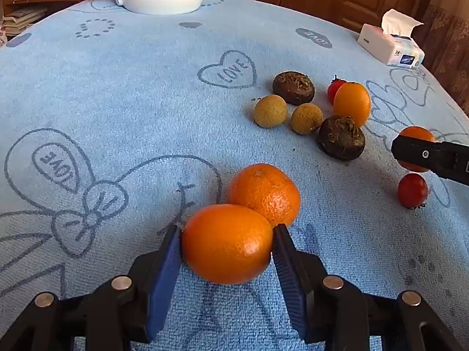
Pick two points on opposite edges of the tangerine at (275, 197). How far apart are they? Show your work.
Actual size ≈ 3.8 cm
Edges: (234, 176), (299, 209)
Size in the image = sqrt((299 - 234)^2 + (209 - 176)^2) = 73 px
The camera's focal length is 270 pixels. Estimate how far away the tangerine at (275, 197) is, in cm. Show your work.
Depth = focal length * actual size / size in the image = 270 * 3.8 / 73 = 14.1 cm
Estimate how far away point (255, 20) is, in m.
0.402
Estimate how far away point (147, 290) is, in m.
0.072
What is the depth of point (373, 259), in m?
0.147
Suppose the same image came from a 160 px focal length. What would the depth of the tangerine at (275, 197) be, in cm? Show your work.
Depth = focal length * actual size / size in the image = 160 * 3.8 / 73 = 8.3 cm
